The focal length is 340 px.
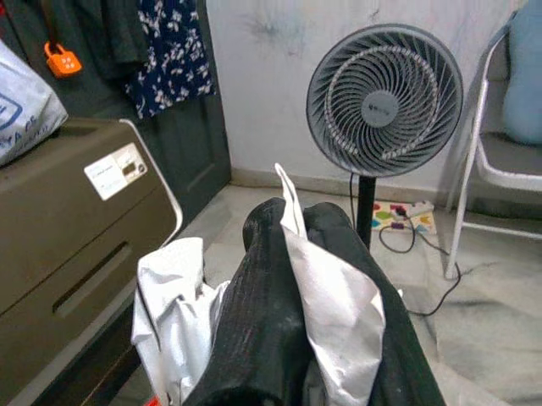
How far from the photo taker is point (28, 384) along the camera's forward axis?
1.229 feet

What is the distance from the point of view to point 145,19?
103.6cm

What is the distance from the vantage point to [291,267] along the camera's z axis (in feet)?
0.230

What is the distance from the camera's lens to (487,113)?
1155 mm

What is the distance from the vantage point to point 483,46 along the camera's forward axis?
1.141 meters

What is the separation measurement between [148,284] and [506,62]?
1.317 meters

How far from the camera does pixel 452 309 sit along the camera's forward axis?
1.009 m

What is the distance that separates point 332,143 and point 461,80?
229 mm

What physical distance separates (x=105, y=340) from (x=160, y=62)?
906 mm

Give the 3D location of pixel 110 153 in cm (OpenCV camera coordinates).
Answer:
(-22.8, -6.7, 49.3)

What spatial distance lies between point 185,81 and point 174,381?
1.284 meters

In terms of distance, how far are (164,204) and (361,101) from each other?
380 mm

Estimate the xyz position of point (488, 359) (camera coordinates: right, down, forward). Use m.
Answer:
(0.558, 0.407, 0.885)

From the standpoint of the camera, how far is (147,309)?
8.0 centimetres

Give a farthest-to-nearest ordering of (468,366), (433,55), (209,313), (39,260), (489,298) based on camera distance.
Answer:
(489,298), (468,366), (433,55), (39,260), (209,313)

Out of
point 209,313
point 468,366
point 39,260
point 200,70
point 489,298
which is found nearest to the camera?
point 209,313

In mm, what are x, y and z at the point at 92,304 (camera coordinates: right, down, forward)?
(-228, 134, 444)

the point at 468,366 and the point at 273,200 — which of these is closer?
the point at 273,200

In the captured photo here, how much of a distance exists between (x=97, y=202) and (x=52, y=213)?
0.061m

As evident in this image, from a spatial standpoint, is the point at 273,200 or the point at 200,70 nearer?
the point at 273,200

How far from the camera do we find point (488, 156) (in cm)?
99.7

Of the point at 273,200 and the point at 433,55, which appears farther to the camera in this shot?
the point at 433,55

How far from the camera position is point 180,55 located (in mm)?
1199
